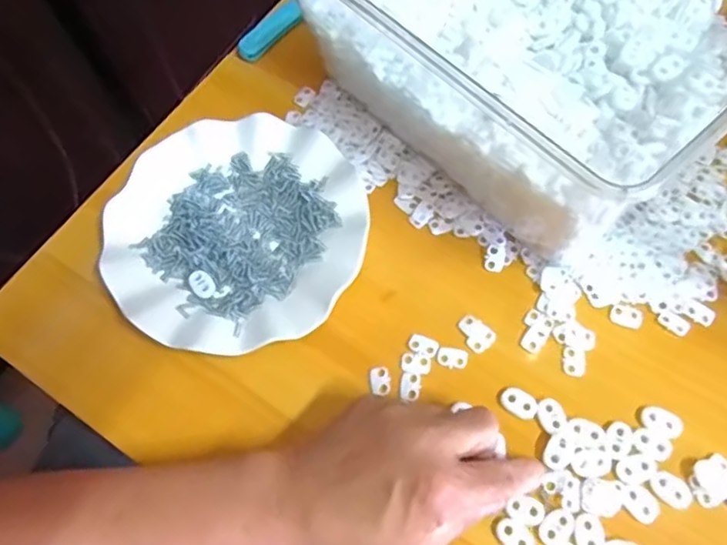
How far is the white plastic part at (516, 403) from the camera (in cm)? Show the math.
Edge pixels: (501, 392), (536, 412)
Physical size ≈ 2.6 cm
Size in pixels = √((536 - 501)² + (412 - 392)²) = 40 px
Focal length ≈ 610 px
Depth = focal length · physical size / size in pixels = 610 · 2.6 / 40 = 39.6 cm
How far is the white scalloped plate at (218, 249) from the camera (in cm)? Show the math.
Edge pixels: (102, 230), (369, 230)
Physical size ≈ 19.4 cm
Size in pixels = 369 - 102 = 267 px
Depth = focal length · physical size / size in pixels = 610 · 19.4 / 267 = 44.3 cm
